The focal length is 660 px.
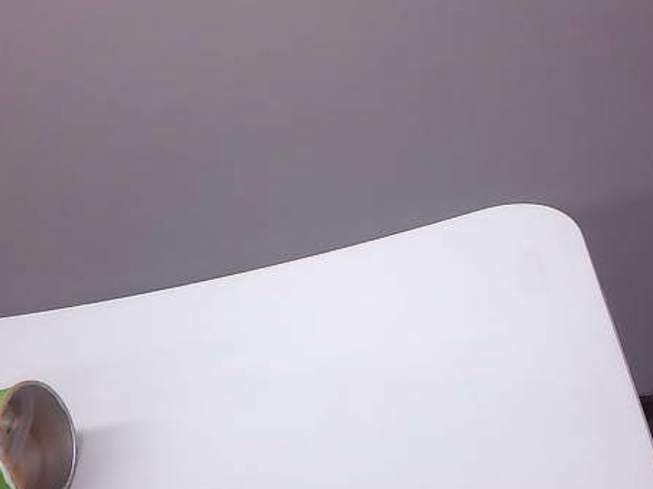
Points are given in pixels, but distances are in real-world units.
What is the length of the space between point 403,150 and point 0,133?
1.671ft

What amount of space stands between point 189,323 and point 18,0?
1.584 ft

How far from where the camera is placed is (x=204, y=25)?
73.5 centimetres

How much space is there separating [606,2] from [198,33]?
0.43 m

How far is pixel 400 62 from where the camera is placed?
0.74 m

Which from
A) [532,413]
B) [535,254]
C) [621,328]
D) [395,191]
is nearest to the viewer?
[532,413]

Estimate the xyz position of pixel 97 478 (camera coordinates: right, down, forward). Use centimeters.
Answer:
(-13.3, 13.6, 38.1)

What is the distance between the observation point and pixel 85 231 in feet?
3.10

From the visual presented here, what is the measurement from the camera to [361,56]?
2.419 feet

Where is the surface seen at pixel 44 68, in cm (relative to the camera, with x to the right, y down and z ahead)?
(-32.9, -20.5, 79.0)

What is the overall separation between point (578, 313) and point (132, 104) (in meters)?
0.61

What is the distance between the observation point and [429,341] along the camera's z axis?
15.37 inches

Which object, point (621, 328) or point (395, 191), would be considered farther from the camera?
point (621, 328)

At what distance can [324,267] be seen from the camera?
0.48m

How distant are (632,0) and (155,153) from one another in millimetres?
571

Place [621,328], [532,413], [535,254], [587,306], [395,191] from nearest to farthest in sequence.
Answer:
[532,413] → [587,306] → [535,254] → [395,191] → [621,328]

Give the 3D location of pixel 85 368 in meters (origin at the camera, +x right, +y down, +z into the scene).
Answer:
(-0.170, 0.088, 0.468)

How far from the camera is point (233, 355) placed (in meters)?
0.43

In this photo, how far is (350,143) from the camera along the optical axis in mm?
809

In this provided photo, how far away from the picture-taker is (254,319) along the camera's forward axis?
0.46m

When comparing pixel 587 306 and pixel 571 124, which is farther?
pixel 571 124

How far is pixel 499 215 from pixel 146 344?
26.7cm

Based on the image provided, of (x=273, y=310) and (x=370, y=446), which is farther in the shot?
(x=273, y=310)
